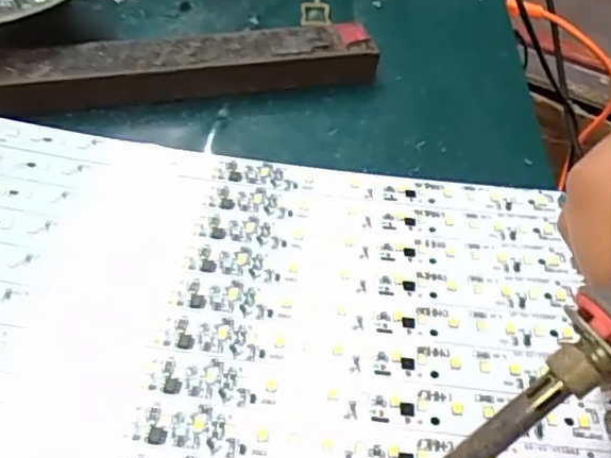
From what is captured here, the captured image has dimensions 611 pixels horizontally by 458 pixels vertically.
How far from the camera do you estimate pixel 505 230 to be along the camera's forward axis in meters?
0.27

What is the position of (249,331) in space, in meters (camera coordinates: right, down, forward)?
(-0.020, 0.036, 0.235)

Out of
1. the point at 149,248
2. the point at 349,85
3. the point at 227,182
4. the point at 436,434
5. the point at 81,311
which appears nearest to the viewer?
the point at 436,434

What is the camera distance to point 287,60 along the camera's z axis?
345 millimetres

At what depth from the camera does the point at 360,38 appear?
1.182 feet

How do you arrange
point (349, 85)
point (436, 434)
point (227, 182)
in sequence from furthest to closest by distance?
1. point (349, 85)
2. point (227, 182)
3. point (436, 434)

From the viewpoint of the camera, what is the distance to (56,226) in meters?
0.26

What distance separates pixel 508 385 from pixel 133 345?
0.13m

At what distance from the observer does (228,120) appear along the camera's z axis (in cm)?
33.5

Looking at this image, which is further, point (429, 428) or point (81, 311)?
point (81, 311)

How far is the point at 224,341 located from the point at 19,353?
0.07 meters

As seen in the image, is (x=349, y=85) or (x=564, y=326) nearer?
(x=564, y=326)

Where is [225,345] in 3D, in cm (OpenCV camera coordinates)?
(-2.7, 4.0, 23.0)

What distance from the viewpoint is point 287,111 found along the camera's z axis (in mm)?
341

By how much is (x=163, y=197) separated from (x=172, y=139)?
0.204 ft

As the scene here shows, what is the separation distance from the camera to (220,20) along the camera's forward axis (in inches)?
16.03

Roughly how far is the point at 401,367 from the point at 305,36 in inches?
7.89

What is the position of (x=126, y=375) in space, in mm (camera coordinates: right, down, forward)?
(-58, 48, 220)

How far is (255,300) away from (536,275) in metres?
0.11

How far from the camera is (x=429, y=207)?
28.3 centimetres

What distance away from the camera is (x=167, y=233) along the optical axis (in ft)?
0.87

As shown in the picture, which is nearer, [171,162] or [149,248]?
[149,248]

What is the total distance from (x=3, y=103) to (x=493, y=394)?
258 millimetres
